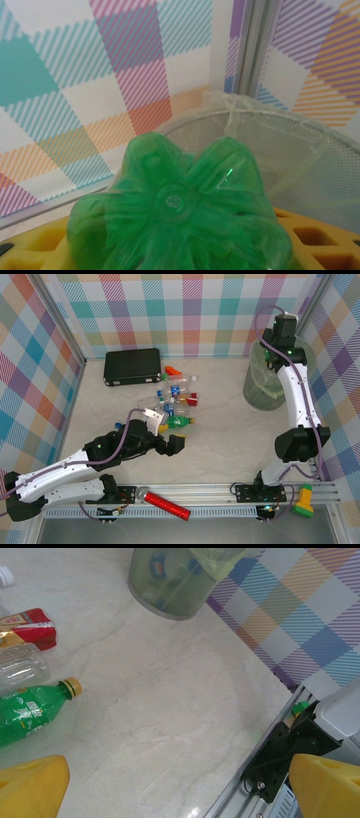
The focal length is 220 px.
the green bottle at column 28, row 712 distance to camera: 26.6 cm
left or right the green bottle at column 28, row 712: left
